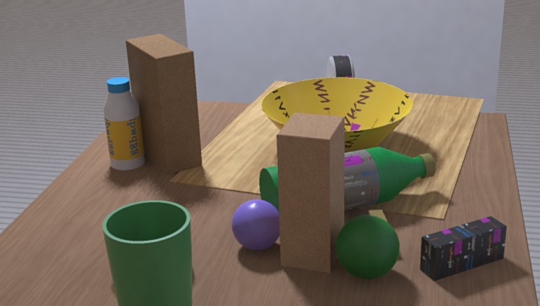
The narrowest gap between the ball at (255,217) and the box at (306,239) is 0.4 inches.
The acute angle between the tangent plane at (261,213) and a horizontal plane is 35°.
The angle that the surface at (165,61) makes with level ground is 90°.
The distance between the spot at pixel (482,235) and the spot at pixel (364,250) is 5.3 inches.
